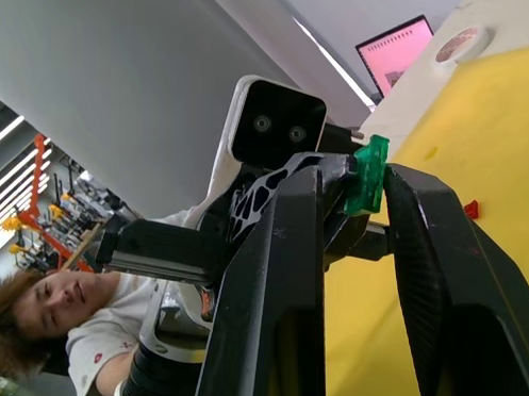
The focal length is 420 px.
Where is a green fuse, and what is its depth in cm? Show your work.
Position in the image: (363, 200)
Opposite edges: (360, 214), (376, 135)
Apparent size = √((376 - 360)² + (214 - 135)²) = 81 px
Physical size ≈ 2.0 cm
Depth = focal length · physical size / apparent size = 420 · 2.0 / 81 = 10.4 cm
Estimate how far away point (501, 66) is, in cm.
51.5
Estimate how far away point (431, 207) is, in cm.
7.5
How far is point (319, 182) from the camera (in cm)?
8.6
